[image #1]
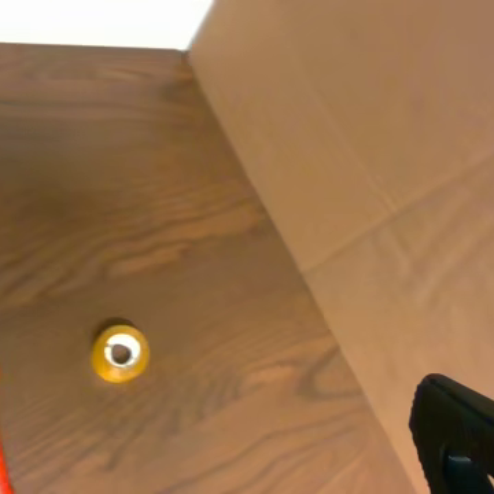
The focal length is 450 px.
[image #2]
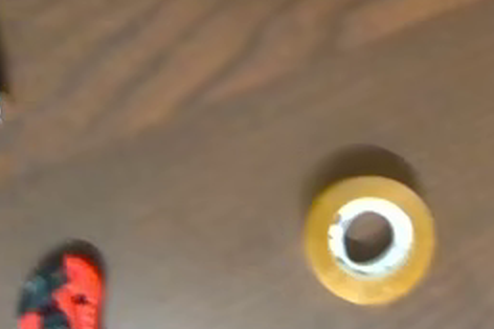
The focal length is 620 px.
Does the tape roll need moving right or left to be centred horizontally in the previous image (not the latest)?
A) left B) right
B) right
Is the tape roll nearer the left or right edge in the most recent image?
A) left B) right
B) right
